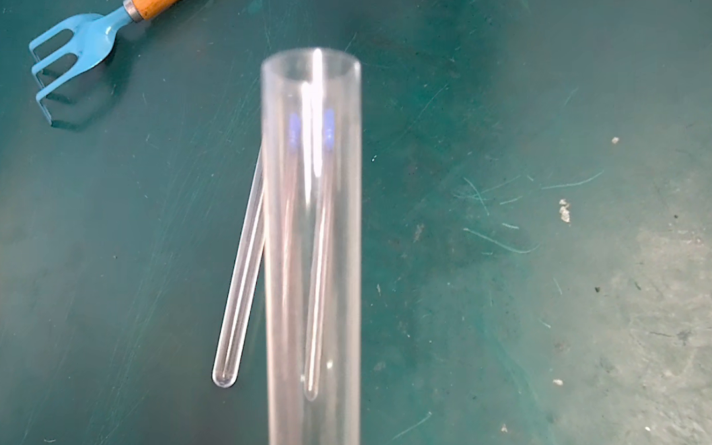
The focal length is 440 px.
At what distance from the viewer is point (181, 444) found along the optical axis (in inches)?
9.13

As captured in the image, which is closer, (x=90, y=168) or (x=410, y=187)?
(x=410, y=187)

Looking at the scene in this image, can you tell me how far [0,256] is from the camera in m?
0.314

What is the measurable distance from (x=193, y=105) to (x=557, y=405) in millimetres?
282

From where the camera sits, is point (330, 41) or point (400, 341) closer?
point (400, 341)

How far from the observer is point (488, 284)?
22.6 centimetres

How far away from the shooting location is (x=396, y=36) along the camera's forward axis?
0.963ft

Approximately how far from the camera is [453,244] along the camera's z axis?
0.778ft

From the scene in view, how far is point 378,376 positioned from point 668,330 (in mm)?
127

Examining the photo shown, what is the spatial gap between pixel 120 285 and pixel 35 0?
0.323 m

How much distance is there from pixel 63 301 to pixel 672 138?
1.204 feet

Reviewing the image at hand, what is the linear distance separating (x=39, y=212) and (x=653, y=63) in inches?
15.95

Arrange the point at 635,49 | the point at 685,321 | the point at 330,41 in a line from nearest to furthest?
the point at 685,321
the point at 635,49
the point at 330,41

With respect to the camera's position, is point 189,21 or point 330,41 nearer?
point 330,41

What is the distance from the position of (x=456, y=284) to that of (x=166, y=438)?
0.582ft

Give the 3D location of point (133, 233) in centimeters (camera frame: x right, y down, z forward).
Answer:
(-15.4, 0.8, 29.0)

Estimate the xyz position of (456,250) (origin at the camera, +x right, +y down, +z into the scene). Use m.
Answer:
(0.050, 0.015, 0.236)

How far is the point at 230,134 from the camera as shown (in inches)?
11.78

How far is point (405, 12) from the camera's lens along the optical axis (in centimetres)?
29.9

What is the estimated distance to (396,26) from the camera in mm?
296

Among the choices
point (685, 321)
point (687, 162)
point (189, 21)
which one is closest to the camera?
point (685, 321)

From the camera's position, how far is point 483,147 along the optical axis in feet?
0.828

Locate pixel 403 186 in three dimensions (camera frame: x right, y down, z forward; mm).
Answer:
(25, -18, 255)
